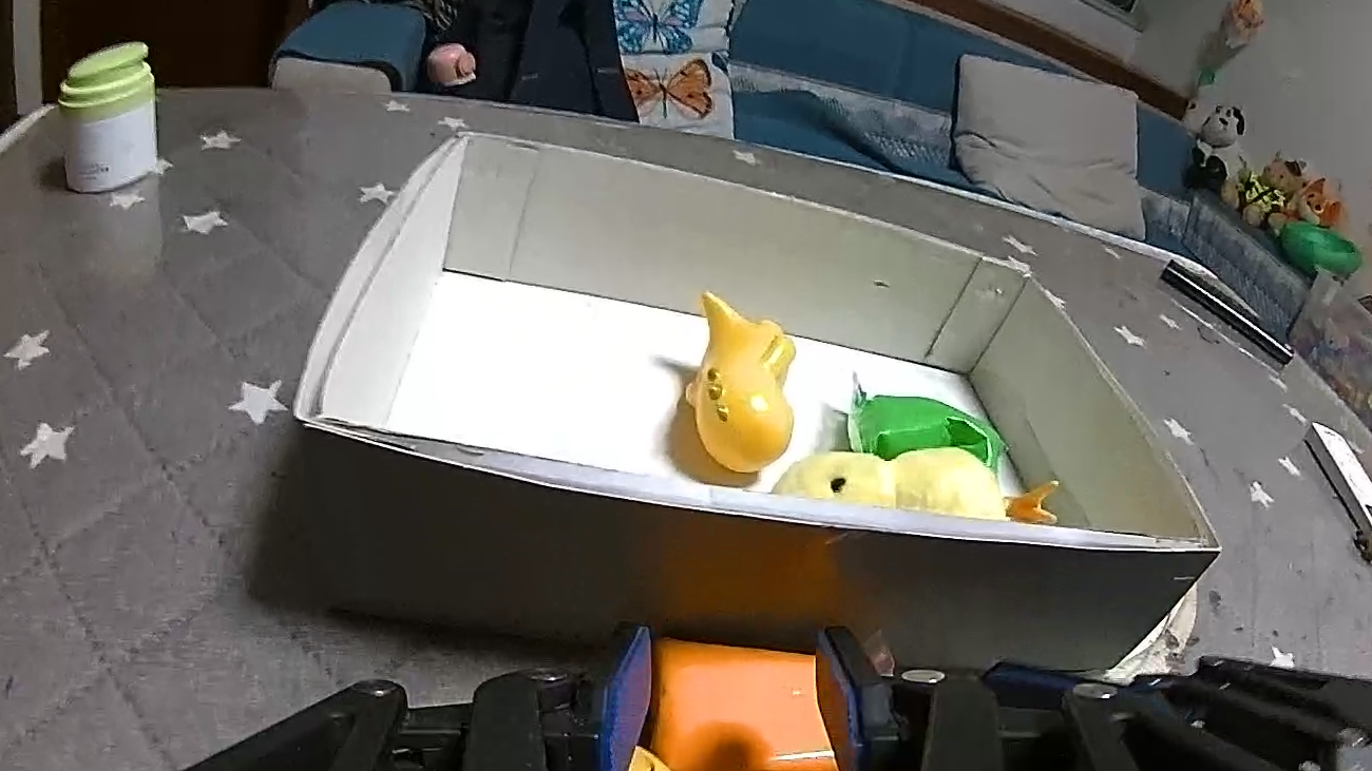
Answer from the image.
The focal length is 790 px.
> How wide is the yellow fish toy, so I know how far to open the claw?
0.033 meters.
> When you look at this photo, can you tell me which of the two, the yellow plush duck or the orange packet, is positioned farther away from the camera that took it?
The yellow plush duck.
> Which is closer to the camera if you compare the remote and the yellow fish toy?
The yellow fish toy.
